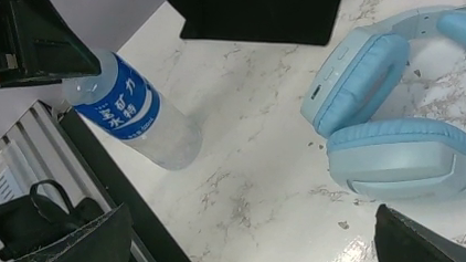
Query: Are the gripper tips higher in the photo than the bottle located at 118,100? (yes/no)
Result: No.
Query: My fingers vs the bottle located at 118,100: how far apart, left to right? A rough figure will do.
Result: It comes to 12 centimetres left.
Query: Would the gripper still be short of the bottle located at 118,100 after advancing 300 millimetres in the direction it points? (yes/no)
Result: no
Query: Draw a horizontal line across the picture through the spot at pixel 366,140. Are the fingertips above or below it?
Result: The fingertips appear below the spot at pixel 366,140 in the picture.
